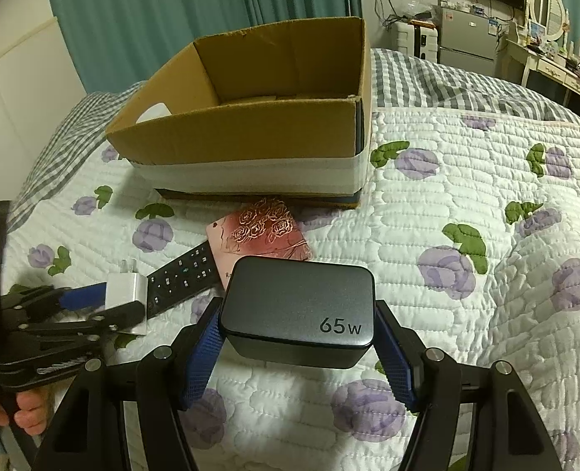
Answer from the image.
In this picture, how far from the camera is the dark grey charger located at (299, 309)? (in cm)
9.7
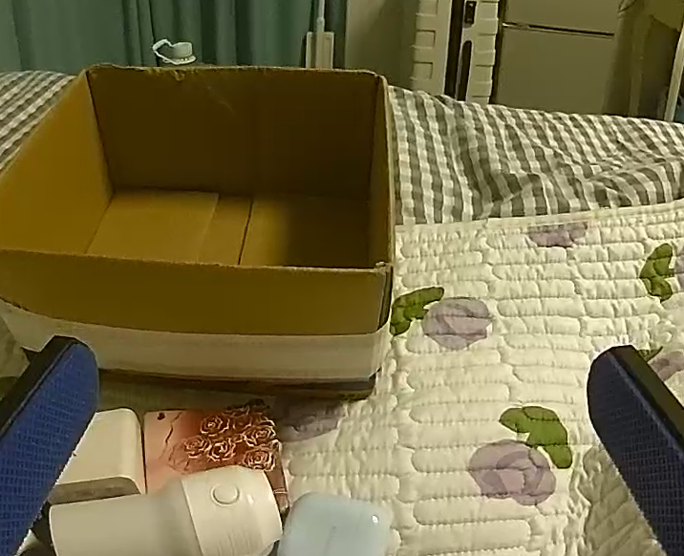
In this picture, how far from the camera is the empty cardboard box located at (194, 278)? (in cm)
25.9
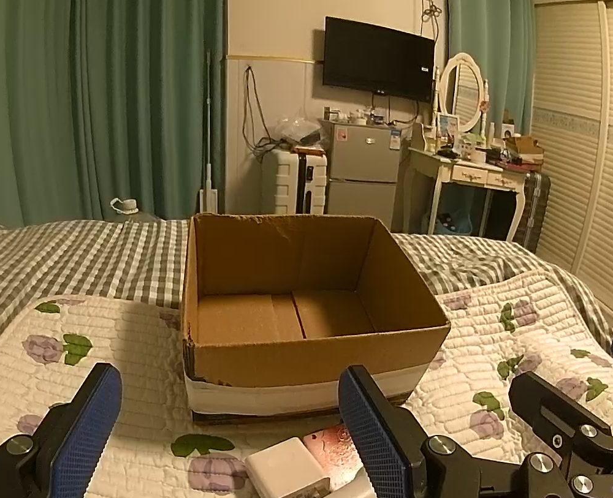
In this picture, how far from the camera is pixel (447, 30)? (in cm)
213.7
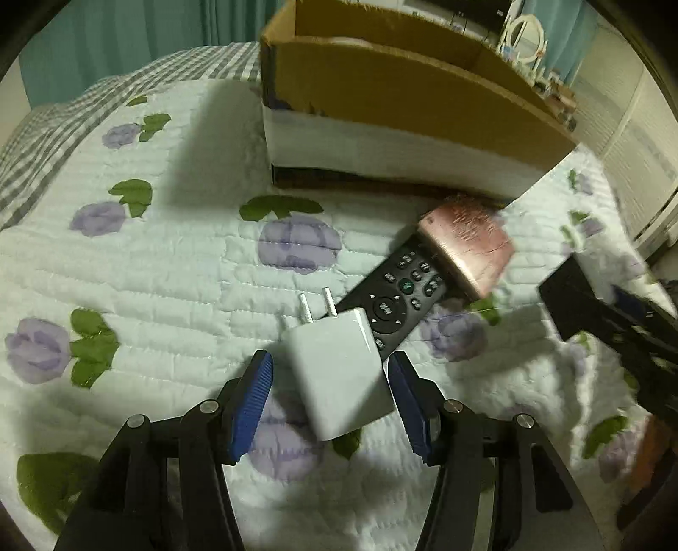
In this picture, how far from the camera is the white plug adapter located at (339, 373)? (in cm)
11.0
